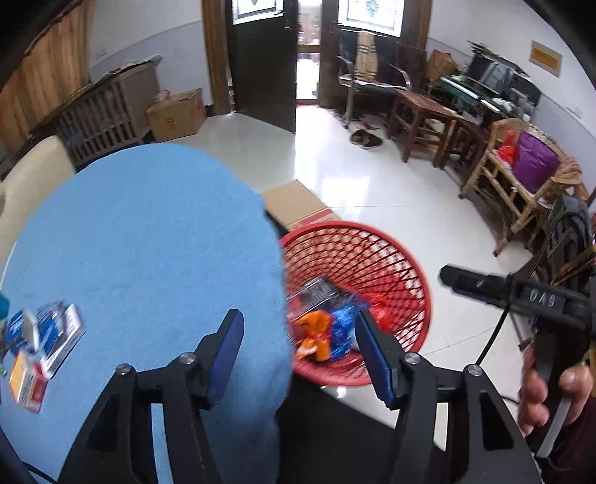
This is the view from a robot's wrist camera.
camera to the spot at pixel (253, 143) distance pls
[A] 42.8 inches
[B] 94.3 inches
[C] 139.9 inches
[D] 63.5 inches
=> [D]
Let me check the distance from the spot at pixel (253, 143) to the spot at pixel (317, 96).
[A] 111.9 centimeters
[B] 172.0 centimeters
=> [A]
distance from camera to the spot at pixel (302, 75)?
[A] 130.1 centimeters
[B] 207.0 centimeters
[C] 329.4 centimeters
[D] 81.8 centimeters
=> [B]
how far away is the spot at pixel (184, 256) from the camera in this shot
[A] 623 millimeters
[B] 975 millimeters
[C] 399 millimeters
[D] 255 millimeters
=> [D]
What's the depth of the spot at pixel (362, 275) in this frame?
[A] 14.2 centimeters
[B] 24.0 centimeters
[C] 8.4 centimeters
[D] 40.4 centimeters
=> [D]
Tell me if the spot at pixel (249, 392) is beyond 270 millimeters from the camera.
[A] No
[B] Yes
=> [A]
